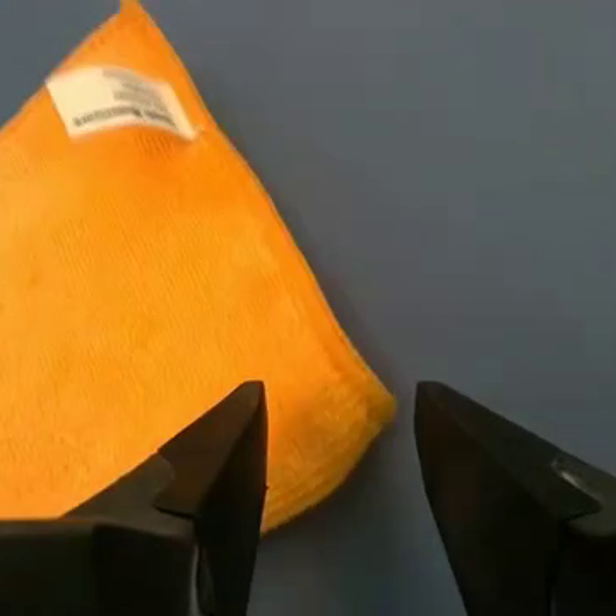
camera-to-small bright yellow terry towel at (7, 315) distance = 6 in
gripper approach distance the white tag = 3 in
left/right shift for the small bright yellow terry towel = Left 3 in
